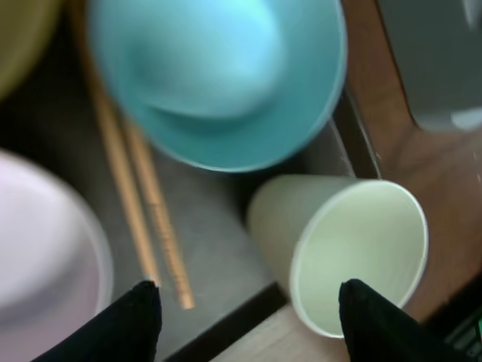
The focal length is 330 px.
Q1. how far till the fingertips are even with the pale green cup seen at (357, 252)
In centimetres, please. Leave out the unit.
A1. 7.9

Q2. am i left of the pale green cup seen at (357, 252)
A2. yes

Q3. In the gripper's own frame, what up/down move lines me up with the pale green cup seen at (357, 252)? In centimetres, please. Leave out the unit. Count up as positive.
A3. -4.6

